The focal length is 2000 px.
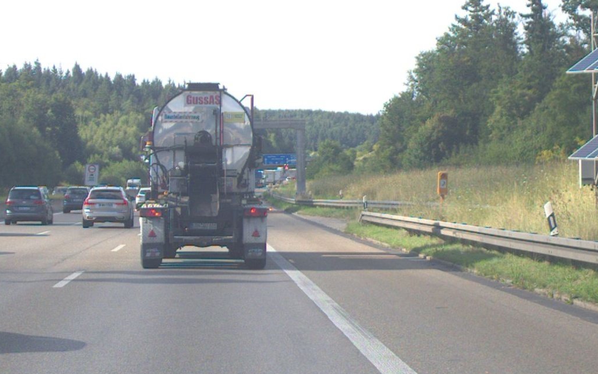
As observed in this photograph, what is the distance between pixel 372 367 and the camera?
17.2 m

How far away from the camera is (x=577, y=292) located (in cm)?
2893

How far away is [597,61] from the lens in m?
39.5

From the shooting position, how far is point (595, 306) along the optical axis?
2683 centimetres

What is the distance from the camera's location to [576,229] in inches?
1270

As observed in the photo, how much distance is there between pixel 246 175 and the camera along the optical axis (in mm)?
38365

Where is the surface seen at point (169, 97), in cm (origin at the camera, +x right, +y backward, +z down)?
(-247, -3831, -170)

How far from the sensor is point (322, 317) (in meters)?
23.8

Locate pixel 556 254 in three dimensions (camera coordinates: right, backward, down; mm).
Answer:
(4610, -36118, 1208)

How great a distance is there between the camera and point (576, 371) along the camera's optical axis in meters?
17.1

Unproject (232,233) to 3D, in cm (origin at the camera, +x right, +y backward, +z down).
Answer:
(-136, -4089, 93)

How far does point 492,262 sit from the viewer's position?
38.7m
